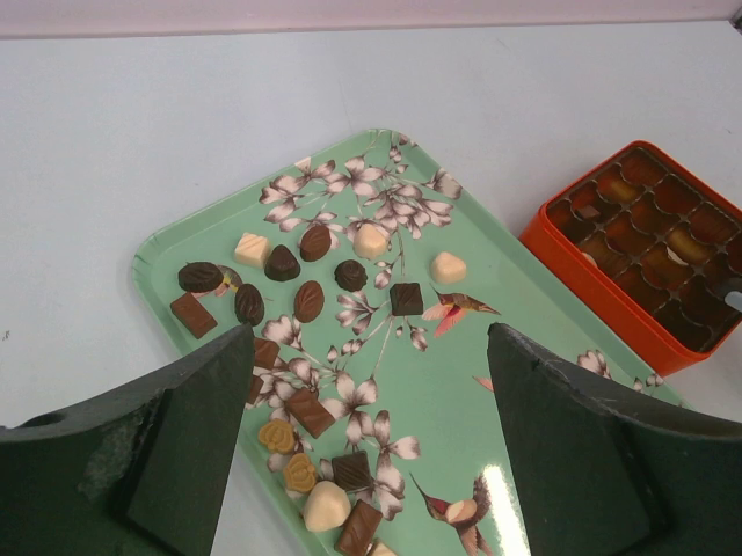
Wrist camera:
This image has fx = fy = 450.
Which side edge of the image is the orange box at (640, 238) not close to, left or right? left
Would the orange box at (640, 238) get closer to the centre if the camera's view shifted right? yes
